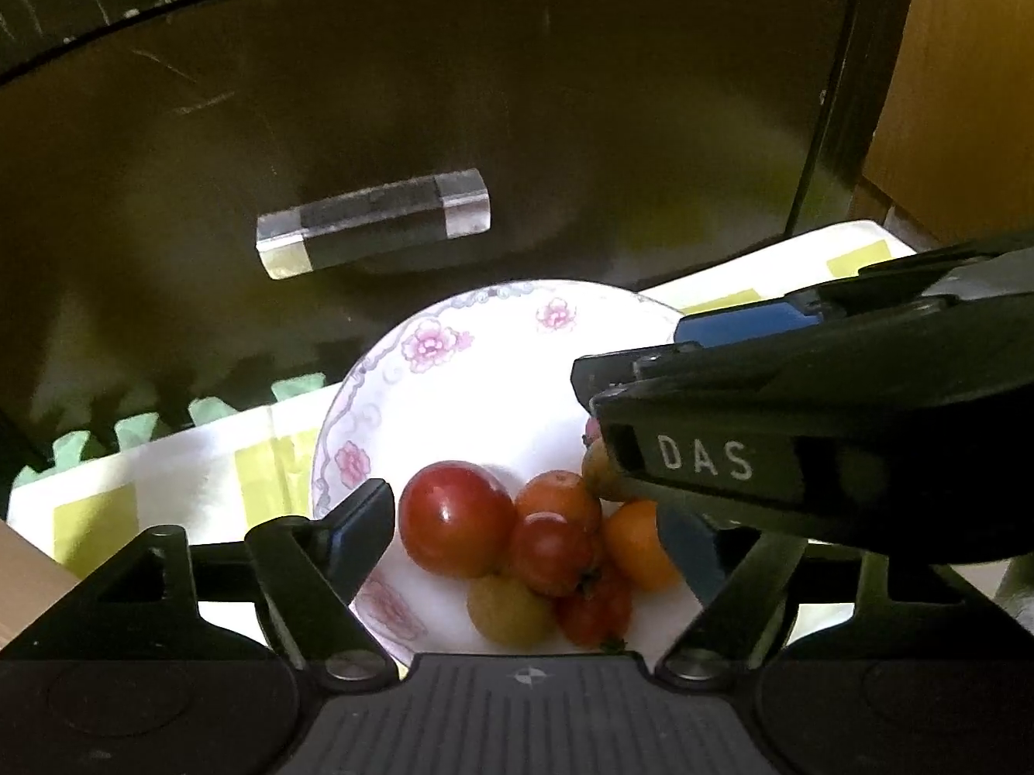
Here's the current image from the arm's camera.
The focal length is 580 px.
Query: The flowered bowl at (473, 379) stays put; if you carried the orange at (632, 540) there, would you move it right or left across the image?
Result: Left
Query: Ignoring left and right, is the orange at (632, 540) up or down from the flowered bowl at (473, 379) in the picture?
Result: Down
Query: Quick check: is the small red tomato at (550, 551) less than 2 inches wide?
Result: Yes
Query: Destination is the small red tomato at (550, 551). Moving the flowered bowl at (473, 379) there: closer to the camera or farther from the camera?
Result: Closer
